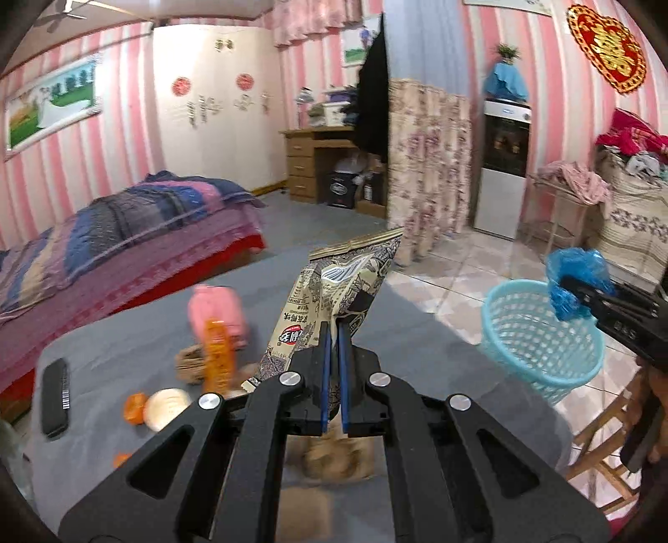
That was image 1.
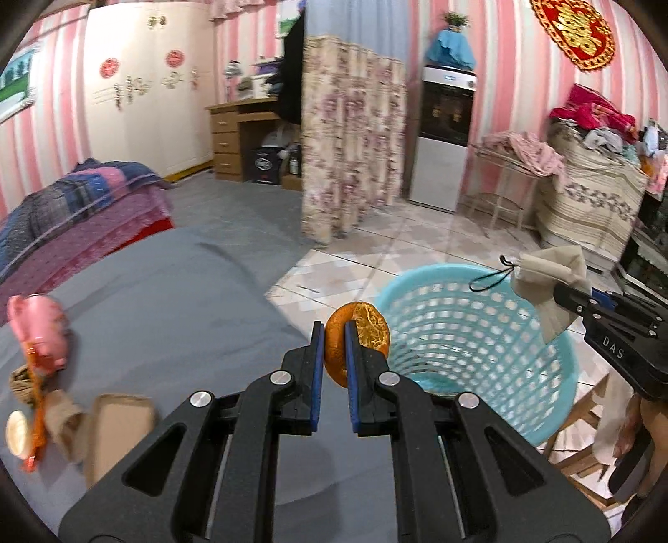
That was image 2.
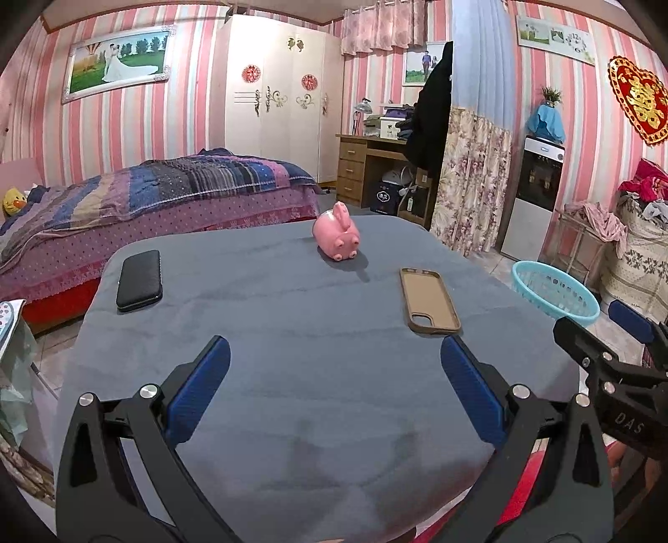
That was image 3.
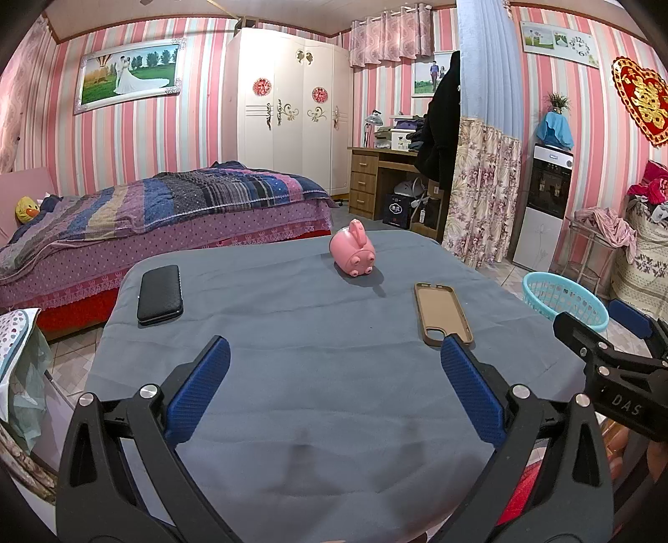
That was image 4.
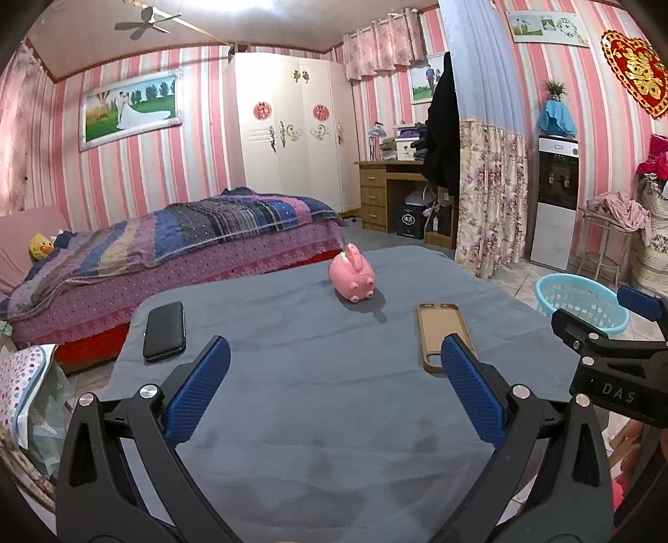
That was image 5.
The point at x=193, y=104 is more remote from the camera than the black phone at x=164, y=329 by 1.903 meters.
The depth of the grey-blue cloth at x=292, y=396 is 0.272 meters.
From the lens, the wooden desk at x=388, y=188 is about 2.413 meters away.
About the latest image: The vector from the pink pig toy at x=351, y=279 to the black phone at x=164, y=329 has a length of 0.344 meters.
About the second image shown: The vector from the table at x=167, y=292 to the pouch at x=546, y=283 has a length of 0.394 meters.
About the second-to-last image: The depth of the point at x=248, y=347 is 0.298 meters.
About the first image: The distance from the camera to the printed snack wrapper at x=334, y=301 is 0.121 meters.
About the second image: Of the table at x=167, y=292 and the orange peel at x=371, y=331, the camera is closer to the orange peel.
